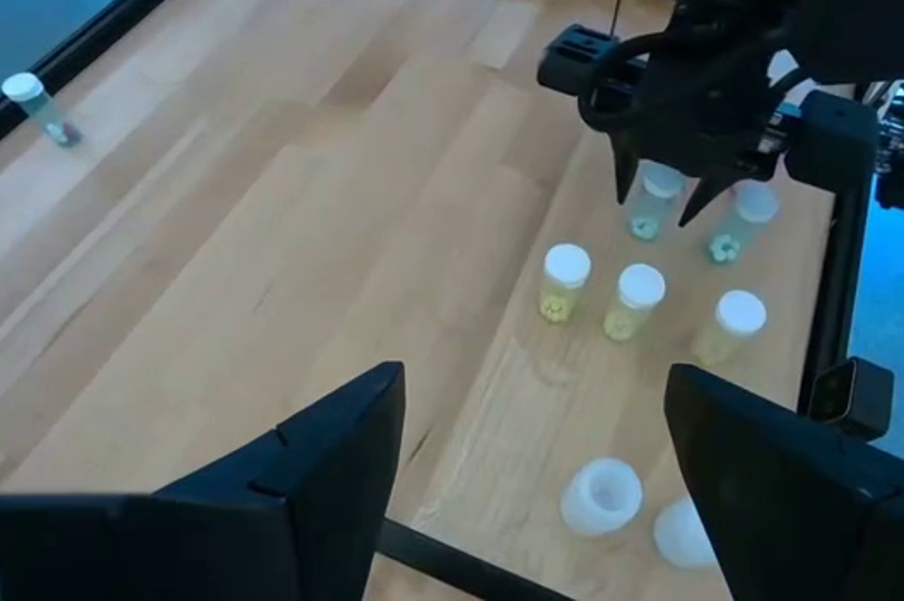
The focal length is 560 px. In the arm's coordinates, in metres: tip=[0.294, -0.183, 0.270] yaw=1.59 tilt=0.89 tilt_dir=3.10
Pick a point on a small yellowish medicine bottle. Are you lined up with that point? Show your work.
Small yellowish medicine bottle: pixel (566, 258)
Going straight down, the gripper lands at: (475, 545)
Gap right in the picture ~ 0.049 m
Gap up in the picture ~ 0.148 m
Picture right, in the arm's axes = (cos(yaw), sin(yaw)) = (cos(1.59), sin(1.59)) = (-0.019, 1.000)
Picture up, in the arm's axes = (-sin(yaw), cos(yaw)) = (-1.000, -0.019)
Move = gap right * picture right + gap up * picture up = 0.049 * (-0.019, 1.000) + 0.148 * (-1.000, -0.019) = (-0.149, 0.046) m
Goal = tip + move = (0.294, -0.183) + (-0.149, 0.046) = (0.145, -0.137) m
Length of the move = sqrt((-0.149)**2 + 0.046**2) = 0.156 m
Lined up (within 0.02 m)? 0.156 >= 0.02, so no
